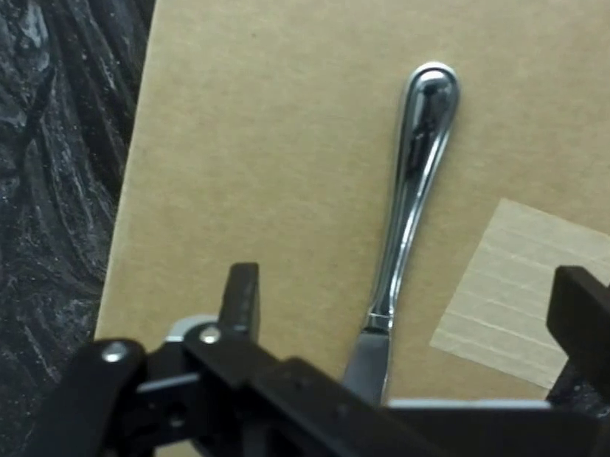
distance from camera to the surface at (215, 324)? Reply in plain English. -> The z-distance from the camera to the surface at (215, 324) is 11.9 cm.
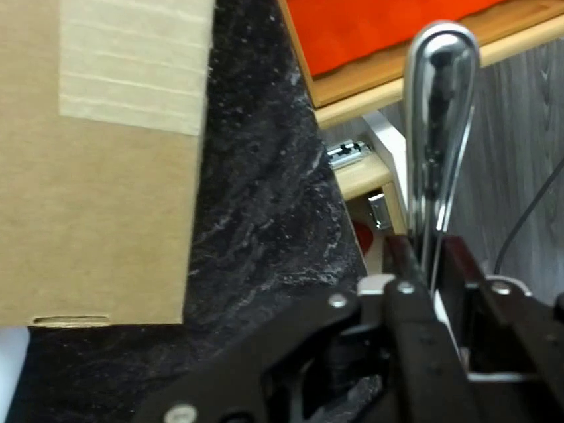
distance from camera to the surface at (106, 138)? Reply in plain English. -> The z-distance from the camera to the surface at (106, 138) is 24.1 cm.
